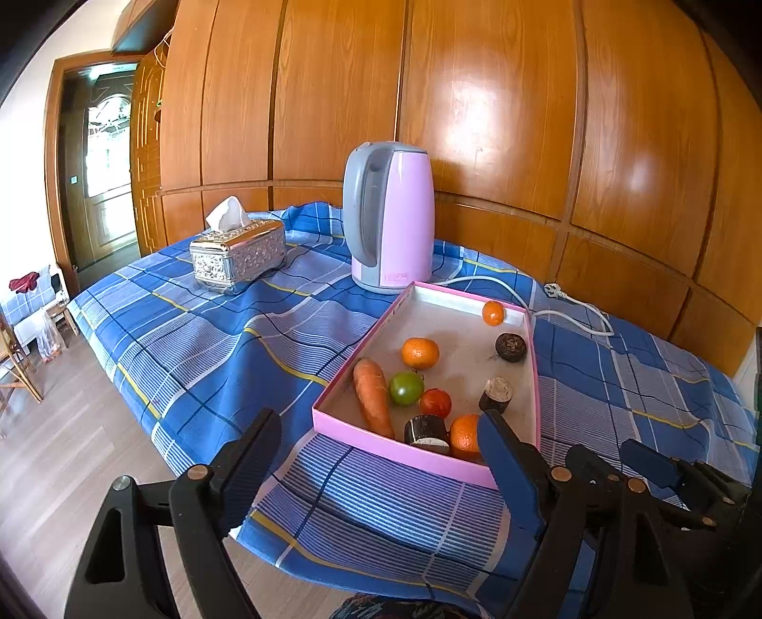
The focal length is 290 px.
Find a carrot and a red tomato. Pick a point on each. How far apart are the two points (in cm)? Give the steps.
Carrot: pixel (371, 396), depth ≈ 25.0 cm
Red tomato: pixel (435, 401), depth ≈ 25.3 cm
Offset across the image ≈ 5.8 cm
Depth offset = 25.3 − 25.0 = 0.3 cm
Straight-line distance = √(offset across the image² + depth offset²) = √(5.8² + 0.3²) = 5.8 cm
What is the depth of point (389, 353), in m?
0.341
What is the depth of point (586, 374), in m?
0.341
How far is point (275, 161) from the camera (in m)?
0.694
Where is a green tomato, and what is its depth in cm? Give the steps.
Location: (406, 389)
Opposite edges: (388, 388), (424, 388)
Size in pixels = 424 − 388 = 36 px
Real size ≈ 3.3 cm
Distance = focal length × real size / size in pixels = 290 × 3.3 / 36 = 26.6 cm
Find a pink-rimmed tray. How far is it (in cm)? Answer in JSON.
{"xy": [423, 458], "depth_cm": 20.1}
